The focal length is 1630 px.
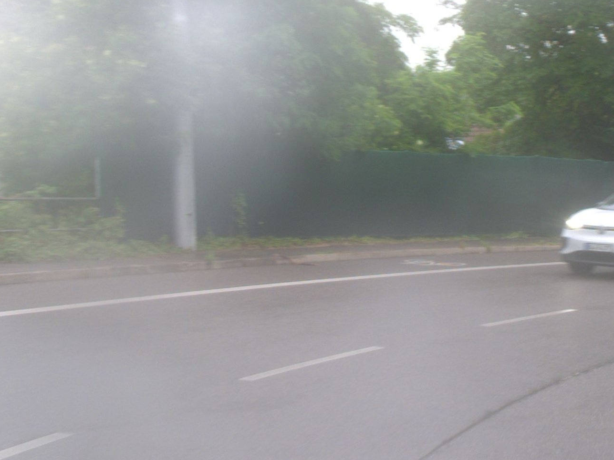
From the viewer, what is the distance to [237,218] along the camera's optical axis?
27745 millimetres

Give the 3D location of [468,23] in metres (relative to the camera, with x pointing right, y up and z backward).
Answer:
(4.08, 5.19, -41.34)

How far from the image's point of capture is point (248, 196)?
28.0m

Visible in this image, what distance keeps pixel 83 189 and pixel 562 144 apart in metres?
19.0

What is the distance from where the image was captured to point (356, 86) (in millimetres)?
28849

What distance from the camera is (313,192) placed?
98.3 ft

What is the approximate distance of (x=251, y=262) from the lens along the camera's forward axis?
998 inches

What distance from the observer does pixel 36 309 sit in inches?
680

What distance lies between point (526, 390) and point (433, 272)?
43.5 feet

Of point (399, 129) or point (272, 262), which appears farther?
point (399, 129)

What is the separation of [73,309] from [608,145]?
29.8m

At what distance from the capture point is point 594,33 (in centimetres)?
4264

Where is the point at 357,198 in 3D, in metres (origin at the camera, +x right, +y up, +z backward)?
(0.96, 0.60, -30.97)

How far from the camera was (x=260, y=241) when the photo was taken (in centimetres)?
2815

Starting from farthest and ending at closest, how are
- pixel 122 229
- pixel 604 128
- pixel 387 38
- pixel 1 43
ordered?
1. pixel 604 128
2. pixel 387 38
3. pixel 1 43
4. pixel 122 229

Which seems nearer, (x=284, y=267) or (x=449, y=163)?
(x=284, y=267)

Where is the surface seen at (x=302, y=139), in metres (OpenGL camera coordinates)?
(-0.09, 1.64, -29.73)

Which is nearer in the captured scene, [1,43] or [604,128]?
[1,43]

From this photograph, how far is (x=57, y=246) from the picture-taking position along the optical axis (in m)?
23.6

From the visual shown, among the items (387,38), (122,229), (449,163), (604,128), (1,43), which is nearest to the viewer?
(122,229)

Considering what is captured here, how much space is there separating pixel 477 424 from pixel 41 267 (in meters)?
11.5

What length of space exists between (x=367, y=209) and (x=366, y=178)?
58 cm

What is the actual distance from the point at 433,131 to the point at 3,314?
62.1ft
